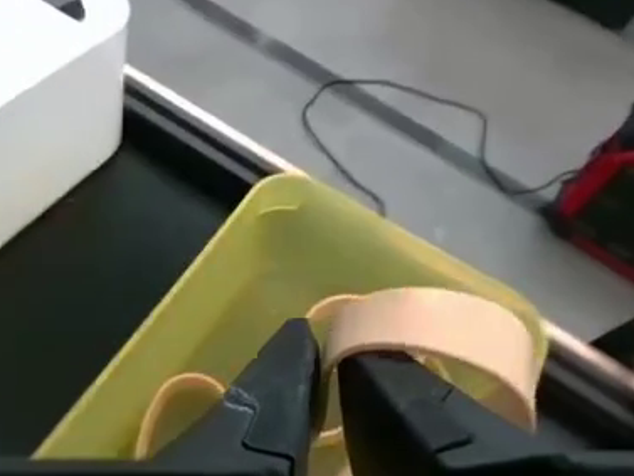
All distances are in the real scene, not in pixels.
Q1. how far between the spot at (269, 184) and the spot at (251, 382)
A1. About 15 centimetres.

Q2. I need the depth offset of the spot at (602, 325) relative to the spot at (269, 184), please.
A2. About 113 centimetres.

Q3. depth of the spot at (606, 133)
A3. About 179 centimetres.

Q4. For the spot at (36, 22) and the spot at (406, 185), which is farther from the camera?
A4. The spot at (406, 185).

